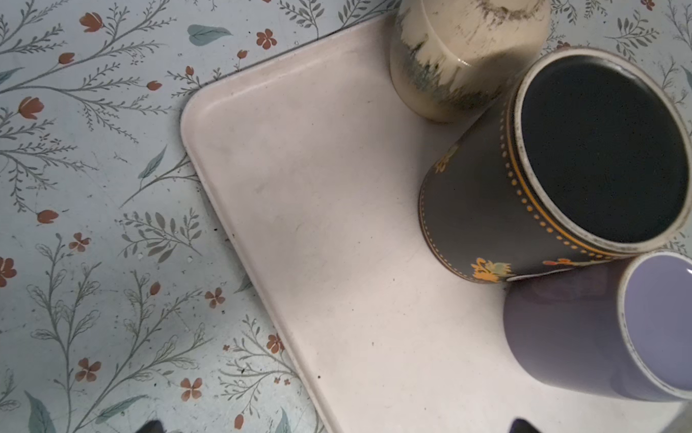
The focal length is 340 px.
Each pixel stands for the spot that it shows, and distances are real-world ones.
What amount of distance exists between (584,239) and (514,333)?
0.115 meters

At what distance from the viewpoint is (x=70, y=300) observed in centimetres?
20.8

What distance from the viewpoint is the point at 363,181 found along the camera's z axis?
0.266 metres

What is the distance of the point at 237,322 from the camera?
22.4cm

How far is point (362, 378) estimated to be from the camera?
0.745ft

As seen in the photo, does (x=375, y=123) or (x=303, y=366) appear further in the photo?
(x=375, y=123)

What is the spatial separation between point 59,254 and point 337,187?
189mm

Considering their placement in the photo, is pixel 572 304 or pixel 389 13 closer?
pixel 572 304

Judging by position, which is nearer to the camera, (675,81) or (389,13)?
(389,13)

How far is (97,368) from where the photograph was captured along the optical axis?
20.0cm

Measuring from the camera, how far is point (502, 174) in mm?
172

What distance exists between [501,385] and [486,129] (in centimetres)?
17.3

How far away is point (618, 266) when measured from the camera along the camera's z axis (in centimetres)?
19.1

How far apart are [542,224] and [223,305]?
0.192 m

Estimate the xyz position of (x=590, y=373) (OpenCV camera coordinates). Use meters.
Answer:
(0.143, 0.086, 0.199)

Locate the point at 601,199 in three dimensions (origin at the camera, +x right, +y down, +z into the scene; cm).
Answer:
(12.0, -0.7, 16.7)

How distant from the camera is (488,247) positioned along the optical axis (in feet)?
0.668
